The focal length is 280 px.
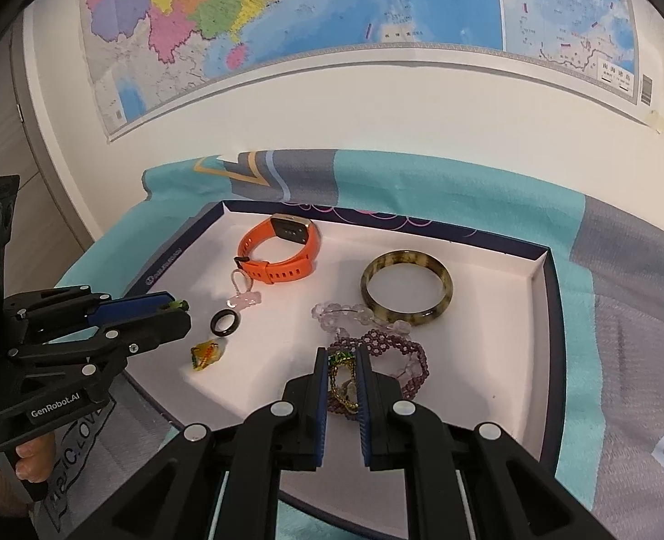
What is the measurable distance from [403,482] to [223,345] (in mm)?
140

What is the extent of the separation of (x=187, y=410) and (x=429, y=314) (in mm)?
163

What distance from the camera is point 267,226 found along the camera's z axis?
242mm

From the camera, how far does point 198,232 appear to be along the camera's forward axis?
25.2cm

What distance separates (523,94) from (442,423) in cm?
25.0

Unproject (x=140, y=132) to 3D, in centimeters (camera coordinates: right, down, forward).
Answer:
(-38.1, -27.9, 40.9)

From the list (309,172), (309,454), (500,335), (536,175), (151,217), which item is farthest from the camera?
(151,217)

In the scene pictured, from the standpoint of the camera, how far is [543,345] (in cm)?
12.4

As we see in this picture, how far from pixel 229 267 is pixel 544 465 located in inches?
10.13

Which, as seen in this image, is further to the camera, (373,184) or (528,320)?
(373,184)

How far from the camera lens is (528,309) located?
15.3 cm

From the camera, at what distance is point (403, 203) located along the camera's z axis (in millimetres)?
266

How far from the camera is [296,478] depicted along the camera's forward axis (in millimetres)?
109

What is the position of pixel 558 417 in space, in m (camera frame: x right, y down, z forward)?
(0.102, 0.065, 0.081)

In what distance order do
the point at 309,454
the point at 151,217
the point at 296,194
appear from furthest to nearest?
the point at 151,217 > the point at 296,194 > the point at 309,454

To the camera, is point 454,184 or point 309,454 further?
point 454,184

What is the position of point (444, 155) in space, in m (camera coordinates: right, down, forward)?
(0.106, -0.110, 0.235)

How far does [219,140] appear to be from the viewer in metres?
0.35

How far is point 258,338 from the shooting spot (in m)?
0.18

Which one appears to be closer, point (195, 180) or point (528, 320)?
point (528, 320)

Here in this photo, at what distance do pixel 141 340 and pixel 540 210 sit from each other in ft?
1.01

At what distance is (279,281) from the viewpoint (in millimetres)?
206

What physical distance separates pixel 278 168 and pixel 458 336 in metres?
0.27
